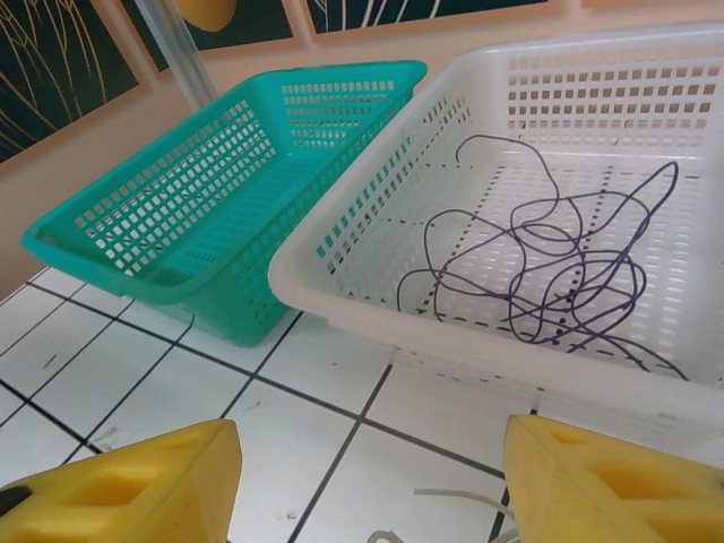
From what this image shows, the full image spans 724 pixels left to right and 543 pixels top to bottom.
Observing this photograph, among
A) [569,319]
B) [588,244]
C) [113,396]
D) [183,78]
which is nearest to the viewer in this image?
[569,319]

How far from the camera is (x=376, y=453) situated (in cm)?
27.5

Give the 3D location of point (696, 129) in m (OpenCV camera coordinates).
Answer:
(0.282, -0.124, 0.372)

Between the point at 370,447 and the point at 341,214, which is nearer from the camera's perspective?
the point at 370,447

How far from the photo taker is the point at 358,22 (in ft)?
1.891

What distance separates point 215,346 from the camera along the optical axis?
381 millimetres

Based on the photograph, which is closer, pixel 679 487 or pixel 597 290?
pixel 679 487

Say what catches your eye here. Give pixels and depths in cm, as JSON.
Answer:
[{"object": "white lattice basket", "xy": [373, 221], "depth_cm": 33.0}]

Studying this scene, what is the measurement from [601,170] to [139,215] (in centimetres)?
46.3

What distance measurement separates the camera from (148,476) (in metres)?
0.069

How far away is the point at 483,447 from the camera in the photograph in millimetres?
260

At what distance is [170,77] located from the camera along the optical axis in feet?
2.495

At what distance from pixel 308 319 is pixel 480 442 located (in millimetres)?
172

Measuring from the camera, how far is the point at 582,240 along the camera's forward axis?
35.1 centimetres

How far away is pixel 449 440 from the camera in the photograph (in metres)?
0.268

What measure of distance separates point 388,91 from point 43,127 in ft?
1.618

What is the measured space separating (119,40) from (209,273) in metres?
0.612

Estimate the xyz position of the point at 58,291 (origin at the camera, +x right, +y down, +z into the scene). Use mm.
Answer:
(-357, 18, 521)
